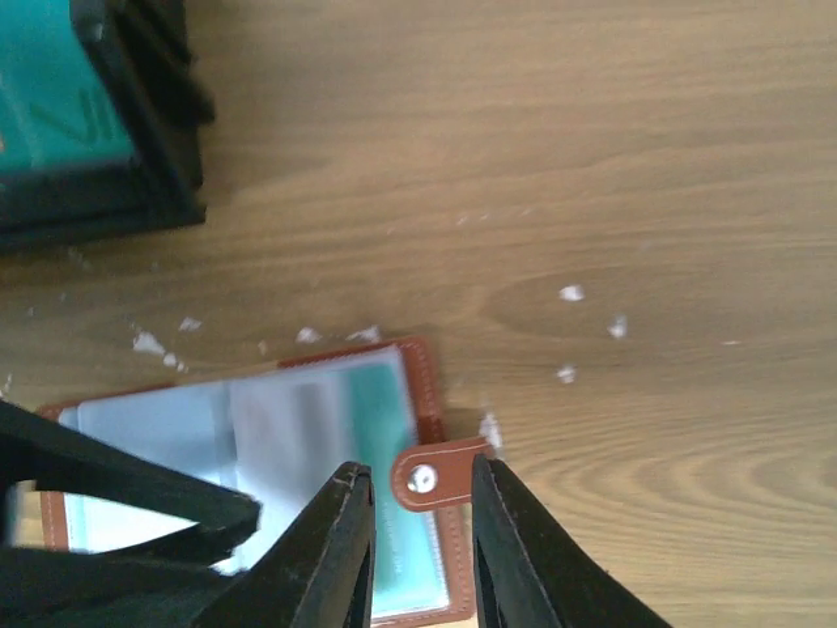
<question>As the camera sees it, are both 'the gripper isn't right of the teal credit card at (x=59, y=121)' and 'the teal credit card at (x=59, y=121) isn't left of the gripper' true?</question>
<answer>no</answer>
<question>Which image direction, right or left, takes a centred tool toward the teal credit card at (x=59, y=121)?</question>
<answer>left</answer>
